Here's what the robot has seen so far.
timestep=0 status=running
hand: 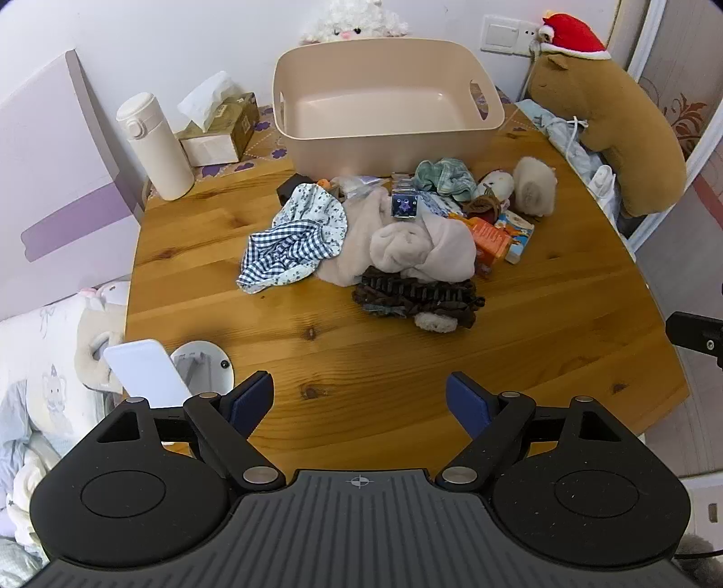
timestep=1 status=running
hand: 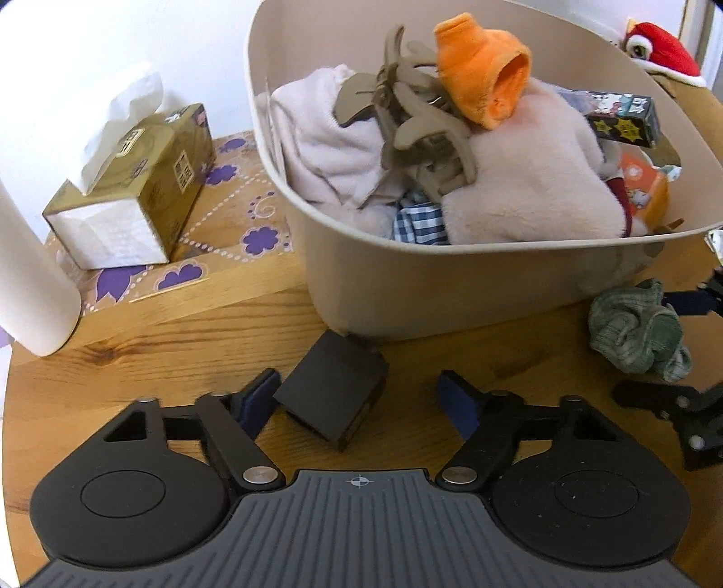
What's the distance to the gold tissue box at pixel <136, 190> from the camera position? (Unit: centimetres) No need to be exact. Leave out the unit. 17
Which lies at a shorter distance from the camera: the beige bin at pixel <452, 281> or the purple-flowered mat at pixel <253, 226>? beige bin
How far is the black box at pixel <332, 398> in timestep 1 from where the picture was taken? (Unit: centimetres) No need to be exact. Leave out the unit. 13
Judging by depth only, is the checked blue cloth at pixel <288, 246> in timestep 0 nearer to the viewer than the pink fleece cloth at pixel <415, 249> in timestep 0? Nope
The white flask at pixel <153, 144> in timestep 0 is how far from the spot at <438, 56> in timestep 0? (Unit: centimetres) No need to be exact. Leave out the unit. 46
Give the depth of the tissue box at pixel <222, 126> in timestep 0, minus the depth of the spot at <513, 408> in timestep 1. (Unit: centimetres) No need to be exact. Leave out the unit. 39
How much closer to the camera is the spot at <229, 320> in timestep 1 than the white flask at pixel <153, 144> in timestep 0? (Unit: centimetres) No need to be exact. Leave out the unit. 21
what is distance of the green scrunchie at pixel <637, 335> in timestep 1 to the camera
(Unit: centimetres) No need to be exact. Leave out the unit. 13
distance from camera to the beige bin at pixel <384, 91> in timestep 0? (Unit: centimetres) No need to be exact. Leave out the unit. 51
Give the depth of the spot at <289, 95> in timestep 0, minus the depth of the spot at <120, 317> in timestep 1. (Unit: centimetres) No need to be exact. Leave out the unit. 29
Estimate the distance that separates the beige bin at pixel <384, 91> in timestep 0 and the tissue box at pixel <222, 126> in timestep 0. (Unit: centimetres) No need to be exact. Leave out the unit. 28
